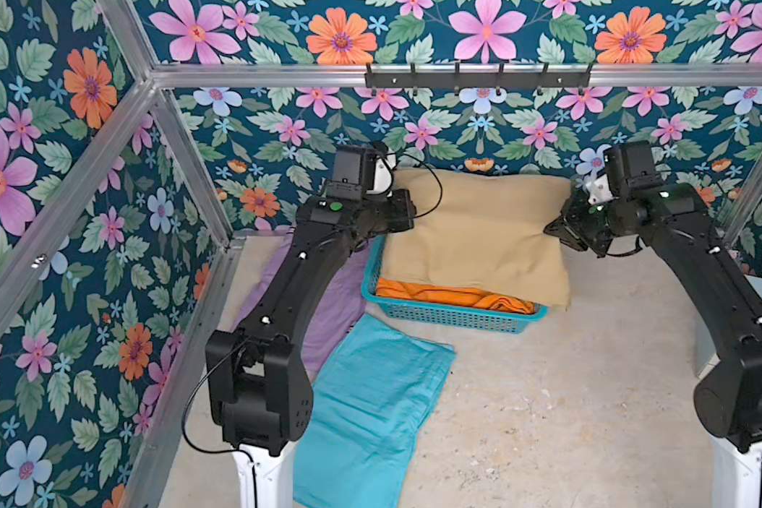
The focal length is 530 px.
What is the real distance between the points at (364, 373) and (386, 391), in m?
0.057
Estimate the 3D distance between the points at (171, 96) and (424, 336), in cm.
65.9
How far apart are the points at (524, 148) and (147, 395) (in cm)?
87.4
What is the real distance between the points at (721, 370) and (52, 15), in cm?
98.5
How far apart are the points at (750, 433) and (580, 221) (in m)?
0.371
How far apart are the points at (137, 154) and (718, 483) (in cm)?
105.3
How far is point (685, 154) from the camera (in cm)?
111.0
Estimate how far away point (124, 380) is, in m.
0.921
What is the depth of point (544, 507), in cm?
84.7
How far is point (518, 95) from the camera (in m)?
1.007
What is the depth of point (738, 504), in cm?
60.8
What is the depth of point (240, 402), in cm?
56.4
